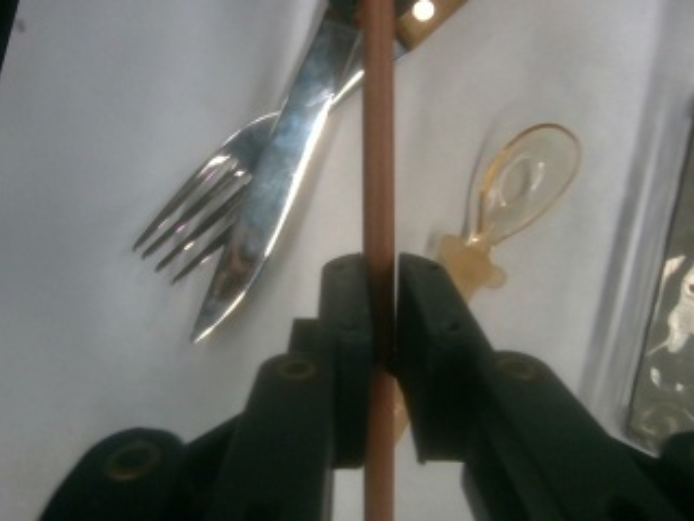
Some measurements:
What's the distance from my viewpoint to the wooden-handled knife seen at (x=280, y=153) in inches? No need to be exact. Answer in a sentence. The z-distance from the camera to the wooden-handled knife seen at (x=280, y=153) is 6 inches.
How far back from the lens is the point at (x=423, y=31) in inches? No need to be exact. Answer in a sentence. The distance from the camera to the point at (x=423, y=31) comes out to 6 inches.
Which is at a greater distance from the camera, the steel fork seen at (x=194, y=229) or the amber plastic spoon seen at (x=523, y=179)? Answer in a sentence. Ranking the steel fork seen at (x=194, y=229) and the amber plastic spoon seen at (x=523, y=179) by depth, the farther comes out as the amber plastic spoon.
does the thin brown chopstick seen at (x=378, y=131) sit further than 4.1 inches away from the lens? no
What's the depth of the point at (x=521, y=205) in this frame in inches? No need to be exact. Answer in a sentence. The point at (x=521, y=205) appears at a camera distance of 7 inches.
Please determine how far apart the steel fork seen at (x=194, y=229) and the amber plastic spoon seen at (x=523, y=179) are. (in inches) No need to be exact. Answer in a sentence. The estimated distance from the amber plastic spoon seen at (x=523, y=179) to the steel fork seen at (x=194, y=229) is 5 inches.
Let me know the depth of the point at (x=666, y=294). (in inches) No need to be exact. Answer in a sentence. From the viewpoint of this photo, the point at (x=666, y=294) is 7 inches away.
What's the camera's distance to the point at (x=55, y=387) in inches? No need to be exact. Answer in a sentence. Relative to the camera, the point at (x=55, y=387) sits at a depth of 5 inches.
